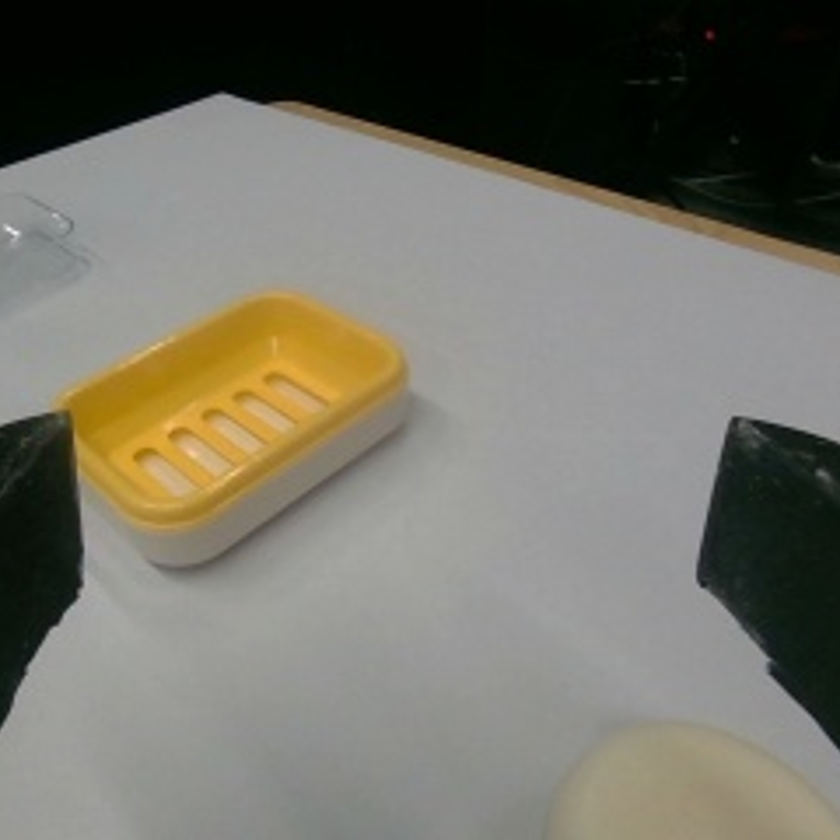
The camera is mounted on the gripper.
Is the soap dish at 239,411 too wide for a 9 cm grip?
yep
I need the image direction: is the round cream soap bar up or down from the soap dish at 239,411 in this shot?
down
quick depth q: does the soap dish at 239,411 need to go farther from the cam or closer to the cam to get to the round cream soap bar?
closer
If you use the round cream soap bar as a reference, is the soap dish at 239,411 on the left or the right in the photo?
left
